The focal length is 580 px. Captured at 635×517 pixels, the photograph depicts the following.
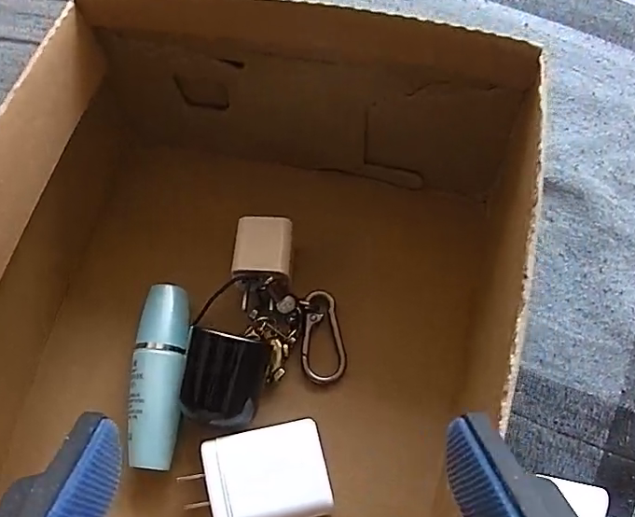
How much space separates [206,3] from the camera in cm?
22.7

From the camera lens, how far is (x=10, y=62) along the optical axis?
378 millimetres

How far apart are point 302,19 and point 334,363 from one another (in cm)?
15.6

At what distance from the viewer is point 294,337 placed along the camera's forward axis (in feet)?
0.88

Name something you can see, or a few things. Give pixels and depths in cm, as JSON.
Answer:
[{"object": "carabiner", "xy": [310, 360], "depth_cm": 27.0}, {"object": "small beige adapter", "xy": [263, 246], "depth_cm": 27.0}, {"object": "white plug charger", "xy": [270, 475], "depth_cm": 22.3}, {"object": "open cardboard box", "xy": [522, 221], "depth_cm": 18.7}, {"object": "teal bottle", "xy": [156, 375], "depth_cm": 24.7}]

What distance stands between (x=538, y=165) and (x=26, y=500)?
0.17 meters

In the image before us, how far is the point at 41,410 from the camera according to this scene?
0.27 metres

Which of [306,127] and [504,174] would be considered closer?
[504,174]

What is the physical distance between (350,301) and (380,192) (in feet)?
0.21

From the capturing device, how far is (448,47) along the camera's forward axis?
21.8 cm

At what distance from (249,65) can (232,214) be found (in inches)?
3.28

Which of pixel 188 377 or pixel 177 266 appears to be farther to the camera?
pixel 177 266

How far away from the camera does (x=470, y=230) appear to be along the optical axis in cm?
29.3

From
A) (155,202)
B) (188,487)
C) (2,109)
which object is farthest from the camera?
(155,202)

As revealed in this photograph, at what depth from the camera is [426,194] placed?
30.3 centimetres

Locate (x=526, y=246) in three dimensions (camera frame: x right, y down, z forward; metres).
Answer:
(0.066, -0.004, 0.173)

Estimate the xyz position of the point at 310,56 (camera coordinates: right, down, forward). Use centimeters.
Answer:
(-0.3, -8.9, 24.3)

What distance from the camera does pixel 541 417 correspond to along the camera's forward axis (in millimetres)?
254
